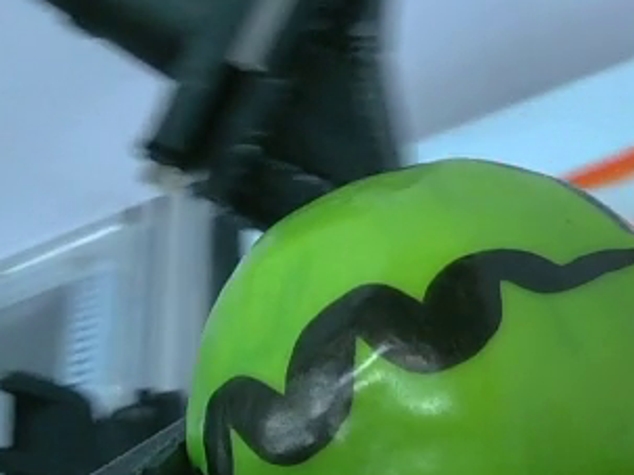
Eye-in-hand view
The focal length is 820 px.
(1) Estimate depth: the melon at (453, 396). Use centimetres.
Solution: Estimated at 9.7 cm.
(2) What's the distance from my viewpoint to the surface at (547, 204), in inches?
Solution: It's about 4.4 in away.
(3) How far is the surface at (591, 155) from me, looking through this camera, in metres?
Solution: It's 0.572 m away.
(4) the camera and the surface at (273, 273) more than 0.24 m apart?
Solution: No.
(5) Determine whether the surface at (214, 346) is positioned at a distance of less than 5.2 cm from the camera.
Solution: No.
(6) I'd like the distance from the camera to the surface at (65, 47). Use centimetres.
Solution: 65.6 cm, roughly.
